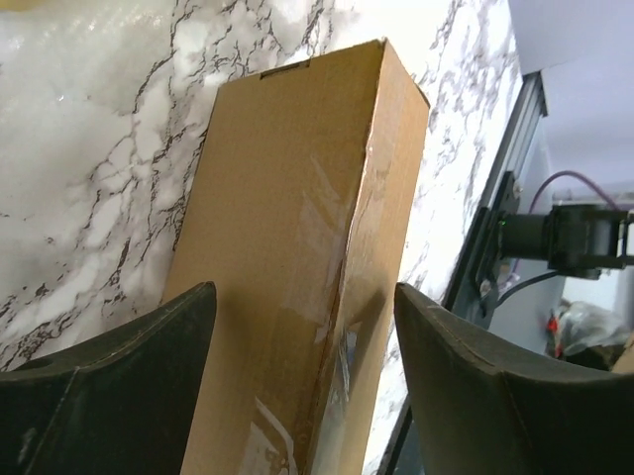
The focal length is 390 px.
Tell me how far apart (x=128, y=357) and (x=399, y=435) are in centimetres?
36.0

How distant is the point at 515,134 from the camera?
23.11 inches

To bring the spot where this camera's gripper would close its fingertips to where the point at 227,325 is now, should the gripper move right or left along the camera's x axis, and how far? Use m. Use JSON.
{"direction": "left", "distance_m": 0.028}

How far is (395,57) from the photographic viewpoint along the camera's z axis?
0.140 m

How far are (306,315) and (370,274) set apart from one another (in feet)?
0.093

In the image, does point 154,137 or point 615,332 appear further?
point 615,332

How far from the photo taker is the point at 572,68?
621 mm

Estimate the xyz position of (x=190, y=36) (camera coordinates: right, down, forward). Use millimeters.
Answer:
(-61, -98, 183)

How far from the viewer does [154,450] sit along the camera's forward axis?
9.3 centimetres

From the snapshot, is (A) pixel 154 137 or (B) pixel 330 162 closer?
(B) pixel 330 162

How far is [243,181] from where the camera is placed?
16.2 cm

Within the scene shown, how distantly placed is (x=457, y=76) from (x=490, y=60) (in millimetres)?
114

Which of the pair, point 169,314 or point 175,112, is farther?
point 175,112

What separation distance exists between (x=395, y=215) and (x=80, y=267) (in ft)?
0.417

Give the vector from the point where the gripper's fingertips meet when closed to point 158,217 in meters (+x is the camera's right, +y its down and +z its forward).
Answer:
(-0.068, -0.030, 0.028)

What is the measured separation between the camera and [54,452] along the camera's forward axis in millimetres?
62

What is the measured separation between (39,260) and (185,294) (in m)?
0.064

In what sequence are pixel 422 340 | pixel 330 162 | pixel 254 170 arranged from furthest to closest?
1. pixel 254 170
2. pixel 330 162
3. pixel 422 340

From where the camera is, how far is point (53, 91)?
5.64 inches

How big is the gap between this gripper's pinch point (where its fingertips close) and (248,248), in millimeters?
27

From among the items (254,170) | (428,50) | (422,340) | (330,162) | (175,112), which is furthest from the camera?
(428,50)

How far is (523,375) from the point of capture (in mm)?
62

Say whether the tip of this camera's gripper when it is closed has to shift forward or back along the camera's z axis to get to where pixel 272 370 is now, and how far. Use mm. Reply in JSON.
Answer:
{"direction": "back", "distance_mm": 23}

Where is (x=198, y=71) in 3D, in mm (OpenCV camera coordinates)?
(-59, -83, 188)

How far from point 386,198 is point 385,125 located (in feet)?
0.085

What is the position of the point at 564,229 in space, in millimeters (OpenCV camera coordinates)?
(291, -16, 458)

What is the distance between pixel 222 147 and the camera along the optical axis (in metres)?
0.178
